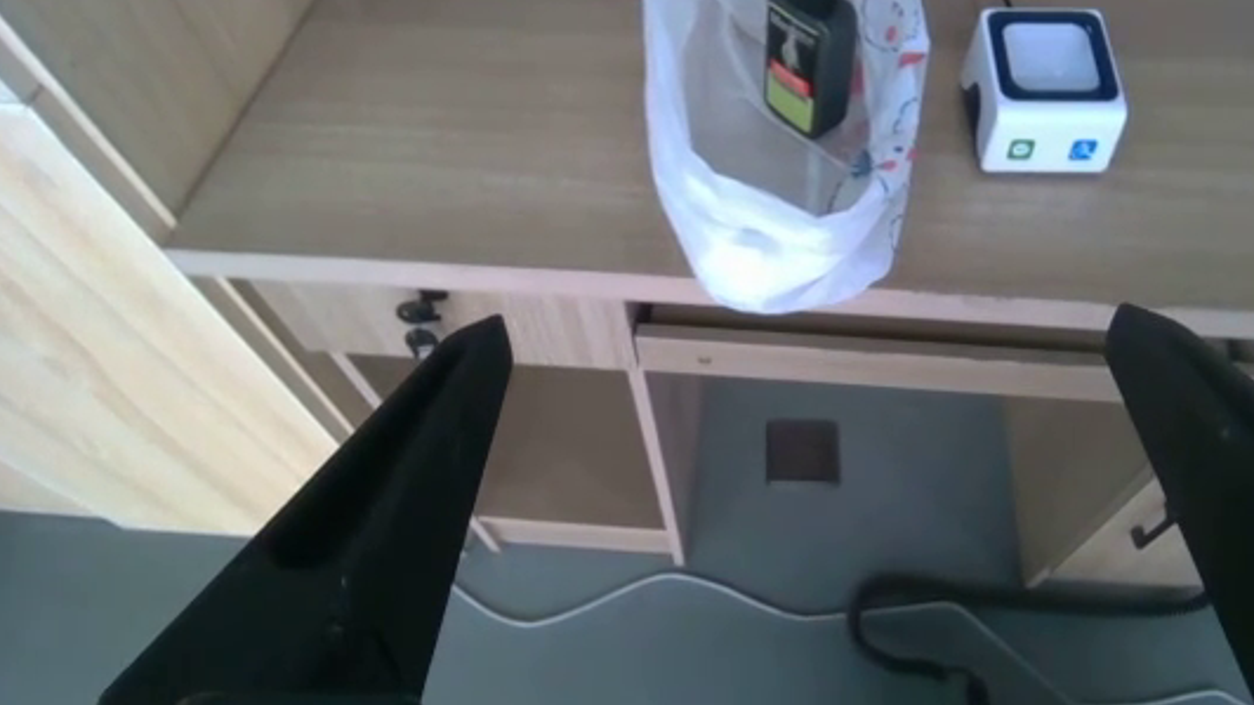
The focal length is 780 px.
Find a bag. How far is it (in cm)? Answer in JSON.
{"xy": [783, 203], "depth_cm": 42.6}
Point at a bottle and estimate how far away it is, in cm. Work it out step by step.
Position in the image: (814, 22)
Edge pixels: (766, 36), (854, 41)
Size in pixels = sqrt((854 - 766)^2 + (41 - 36)^2) = 88 px
Physical size ≈ 6.2 cm
Distance = focal length * physical size / size in pixels = 780 * 6.2 / 88 = 55.0 cm
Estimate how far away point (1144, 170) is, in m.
0.570
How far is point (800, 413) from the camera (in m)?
1.264
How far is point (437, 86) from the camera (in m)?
0.618
